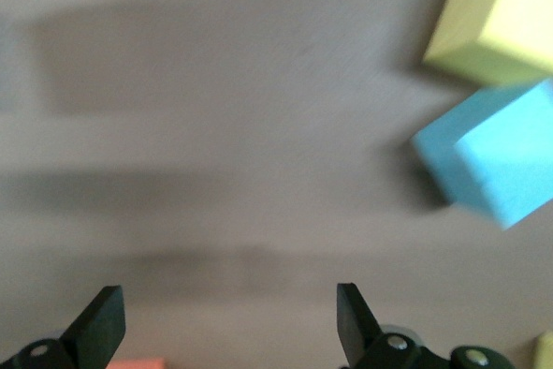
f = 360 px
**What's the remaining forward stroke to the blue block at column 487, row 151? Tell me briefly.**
0.046 m.

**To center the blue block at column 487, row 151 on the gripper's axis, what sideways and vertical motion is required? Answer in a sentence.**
Translate 0.143 m to the right and 0.058 m up.

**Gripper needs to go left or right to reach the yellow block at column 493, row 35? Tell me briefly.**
Looks like right.

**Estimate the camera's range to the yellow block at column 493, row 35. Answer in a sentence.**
The camera is 0.193 m from the yellow block at column 493, row 35.

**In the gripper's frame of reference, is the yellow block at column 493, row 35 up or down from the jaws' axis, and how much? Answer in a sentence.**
Go 0.122 m up.

